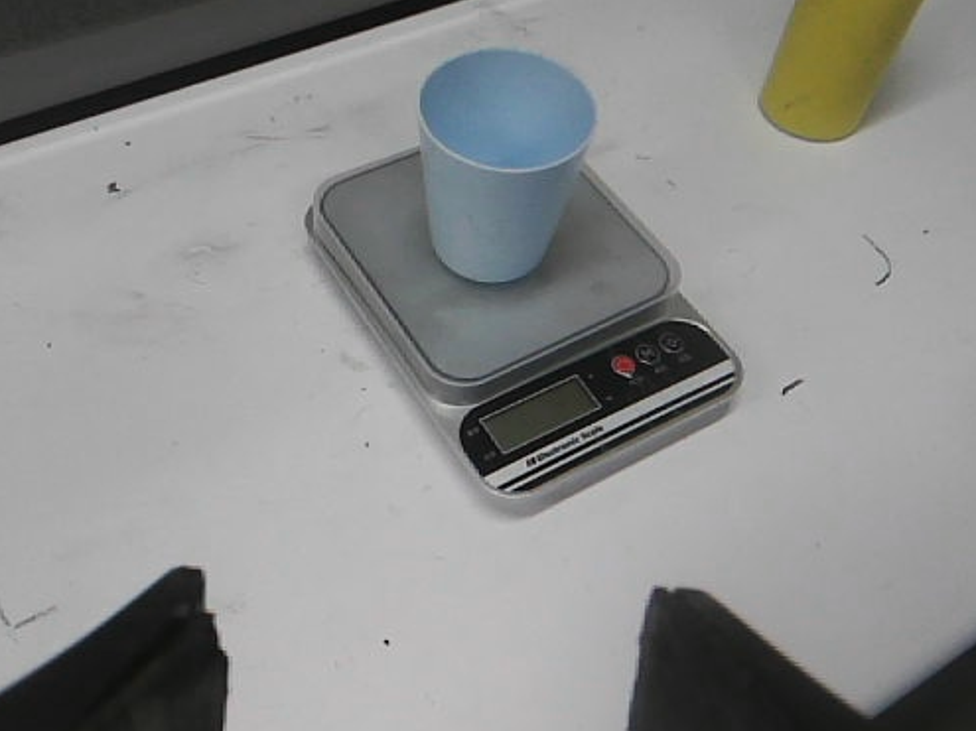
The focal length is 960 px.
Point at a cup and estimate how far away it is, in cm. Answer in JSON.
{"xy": [507, 113], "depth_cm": 43.3}
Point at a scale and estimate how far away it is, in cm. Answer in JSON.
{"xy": [555, 377], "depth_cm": 45.2}
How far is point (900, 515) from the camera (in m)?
0.447
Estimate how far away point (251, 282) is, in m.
0.501
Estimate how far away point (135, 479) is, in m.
0.434
